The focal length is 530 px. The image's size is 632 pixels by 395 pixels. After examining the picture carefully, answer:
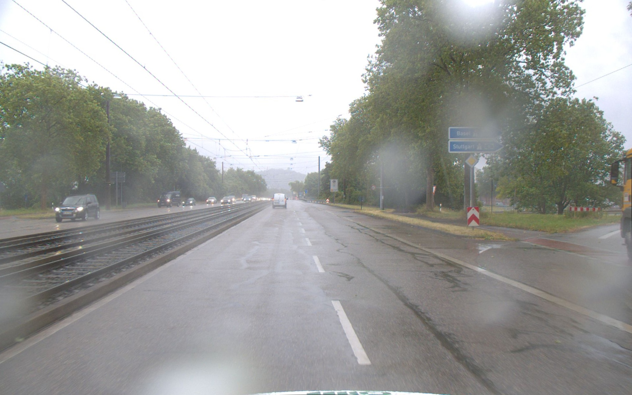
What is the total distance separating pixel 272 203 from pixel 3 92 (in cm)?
3009

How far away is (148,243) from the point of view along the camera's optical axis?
1957 cm

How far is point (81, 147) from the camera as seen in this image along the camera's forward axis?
54136 millimetres

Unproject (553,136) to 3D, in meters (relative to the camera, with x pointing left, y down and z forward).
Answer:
(-14.65, -3.46, 33.49)

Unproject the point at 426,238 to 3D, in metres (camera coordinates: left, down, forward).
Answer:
(-3.98, 1.59, 20.06)

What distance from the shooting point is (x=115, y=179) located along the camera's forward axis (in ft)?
205

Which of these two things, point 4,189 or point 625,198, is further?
point 4,189

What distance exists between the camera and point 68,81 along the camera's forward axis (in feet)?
157

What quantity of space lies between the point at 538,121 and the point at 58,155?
46.0 meters

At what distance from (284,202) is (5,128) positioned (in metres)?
30.0

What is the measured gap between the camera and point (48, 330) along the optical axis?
239 inches

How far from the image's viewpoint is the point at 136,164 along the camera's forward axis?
249 ft

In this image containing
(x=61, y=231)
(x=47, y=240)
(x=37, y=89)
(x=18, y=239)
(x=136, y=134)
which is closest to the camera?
(x=18, y=239)

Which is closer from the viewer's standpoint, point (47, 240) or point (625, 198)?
point (625, 198)

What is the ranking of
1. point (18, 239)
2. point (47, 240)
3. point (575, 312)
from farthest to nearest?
point (47, 240) > point (18, 239) > point (575, 312)

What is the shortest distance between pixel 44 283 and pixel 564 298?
9.62 meters

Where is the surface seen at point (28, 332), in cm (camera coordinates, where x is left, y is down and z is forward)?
(314, 142, 571)

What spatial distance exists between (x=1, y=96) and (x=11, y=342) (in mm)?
53147

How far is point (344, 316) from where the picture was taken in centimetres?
692

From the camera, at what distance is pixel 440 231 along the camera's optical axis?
23.9 metres

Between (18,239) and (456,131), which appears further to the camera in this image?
(456,131)

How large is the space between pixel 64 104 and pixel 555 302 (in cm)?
4942

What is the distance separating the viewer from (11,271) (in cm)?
1138
